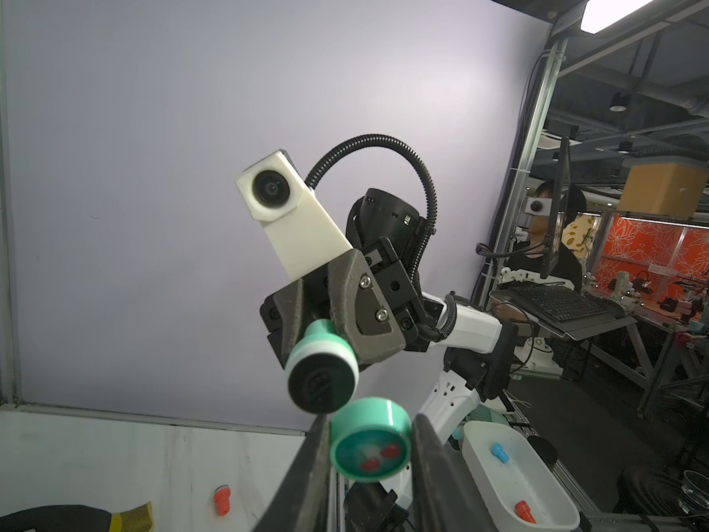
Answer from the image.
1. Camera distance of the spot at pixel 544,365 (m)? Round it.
Approximately 1.19 m.
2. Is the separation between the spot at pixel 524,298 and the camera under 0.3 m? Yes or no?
no
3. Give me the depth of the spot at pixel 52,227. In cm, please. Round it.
Around 64 cm.
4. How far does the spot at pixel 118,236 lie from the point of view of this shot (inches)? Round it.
Estimated at 26 in.
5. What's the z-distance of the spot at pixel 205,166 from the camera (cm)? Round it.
Maybe 62 cm.
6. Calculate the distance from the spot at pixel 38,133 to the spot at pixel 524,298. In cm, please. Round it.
roughly 103 cm
